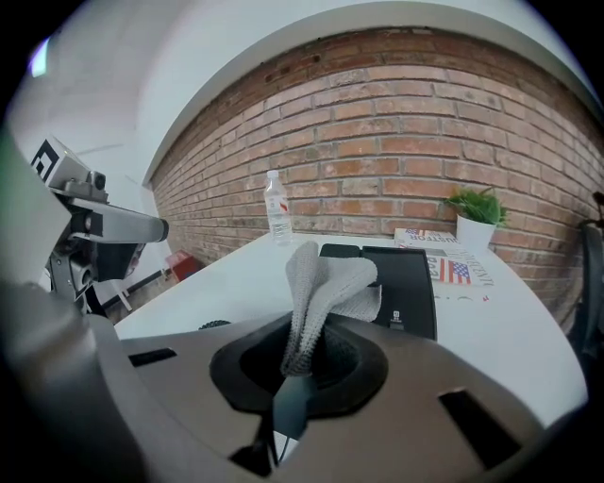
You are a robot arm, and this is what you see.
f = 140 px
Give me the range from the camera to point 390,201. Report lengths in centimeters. 37.0
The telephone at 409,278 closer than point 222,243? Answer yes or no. yes
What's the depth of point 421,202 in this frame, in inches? 13.0
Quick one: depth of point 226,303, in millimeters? 232
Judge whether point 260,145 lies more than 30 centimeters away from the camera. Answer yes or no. yes
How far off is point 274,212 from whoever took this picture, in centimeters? 40.1
